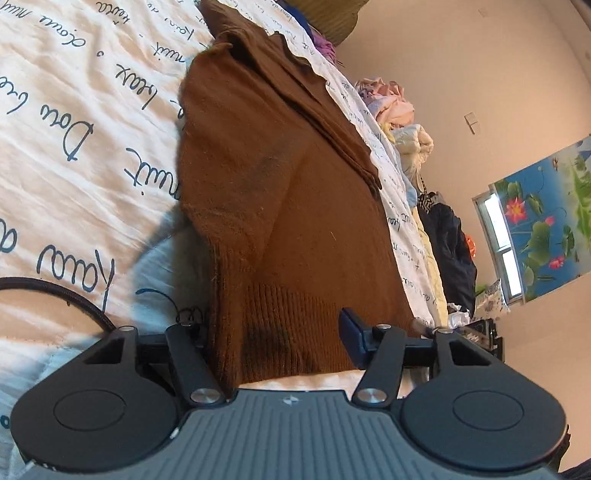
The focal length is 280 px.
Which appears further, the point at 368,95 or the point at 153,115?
the point at 368,95

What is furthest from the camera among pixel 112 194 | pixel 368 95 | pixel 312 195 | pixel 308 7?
pixel 308 7

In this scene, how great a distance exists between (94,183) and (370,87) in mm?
1307

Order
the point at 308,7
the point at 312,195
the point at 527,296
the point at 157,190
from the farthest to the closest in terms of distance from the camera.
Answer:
the point at 527,296, the point at 308,7, the point at 312,195, the point at 157,190

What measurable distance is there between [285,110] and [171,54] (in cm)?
16.3

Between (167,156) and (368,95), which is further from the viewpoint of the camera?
(368,95)

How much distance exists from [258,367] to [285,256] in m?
0.079

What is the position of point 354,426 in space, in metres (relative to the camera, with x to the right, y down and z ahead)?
(0.013, 0.039, 0.049)

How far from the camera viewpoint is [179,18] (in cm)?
19.7

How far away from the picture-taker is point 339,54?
2.010m

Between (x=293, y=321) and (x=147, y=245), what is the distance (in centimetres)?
9.8

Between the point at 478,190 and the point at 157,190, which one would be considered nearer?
the point at 157,190

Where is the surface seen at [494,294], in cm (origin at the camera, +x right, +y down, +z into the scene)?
(168.5, 44.6, 192.6)

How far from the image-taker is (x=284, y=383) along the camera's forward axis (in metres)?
0.152

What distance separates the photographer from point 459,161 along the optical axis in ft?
6.343

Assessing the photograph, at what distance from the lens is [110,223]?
0.107m

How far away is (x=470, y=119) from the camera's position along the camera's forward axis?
1.788 m

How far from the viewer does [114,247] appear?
0.107 meters

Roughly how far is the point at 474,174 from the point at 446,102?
24.34 inches

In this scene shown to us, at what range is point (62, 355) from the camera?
0.073 m

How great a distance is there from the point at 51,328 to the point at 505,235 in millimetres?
2634

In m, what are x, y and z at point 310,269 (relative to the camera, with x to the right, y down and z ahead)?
(0.011, 0.022, 0.211)

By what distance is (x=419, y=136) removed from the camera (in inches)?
40.23
